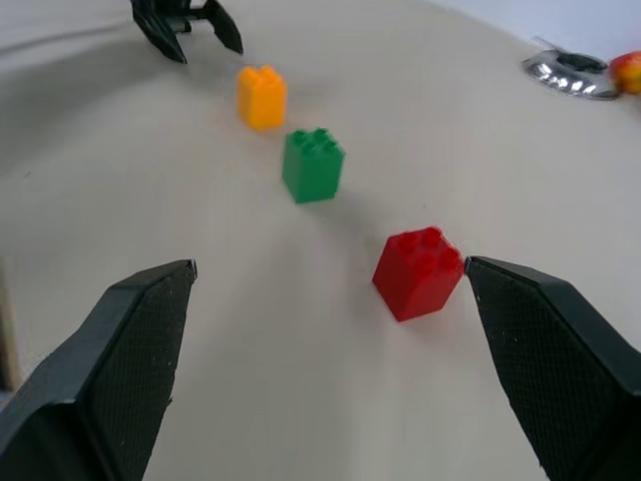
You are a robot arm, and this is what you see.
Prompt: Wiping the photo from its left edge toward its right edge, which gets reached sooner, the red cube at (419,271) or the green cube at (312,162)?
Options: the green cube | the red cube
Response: the green cube

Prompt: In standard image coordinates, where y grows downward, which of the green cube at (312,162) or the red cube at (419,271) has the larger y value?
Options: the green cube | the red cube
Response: the red cube

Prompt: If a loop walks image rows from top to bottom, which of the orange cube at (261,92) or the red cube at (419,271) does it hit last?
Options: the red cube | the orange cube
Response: the red cube

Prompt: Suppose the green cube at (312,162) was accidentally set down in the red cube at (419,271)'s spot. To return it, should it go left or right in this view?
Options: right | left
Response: left

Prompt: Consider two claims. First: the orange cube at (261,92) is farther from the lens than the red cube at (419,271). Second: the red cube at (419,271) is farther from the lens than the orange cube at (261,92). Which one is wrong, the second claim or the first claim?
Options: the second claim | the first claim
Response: the second claim

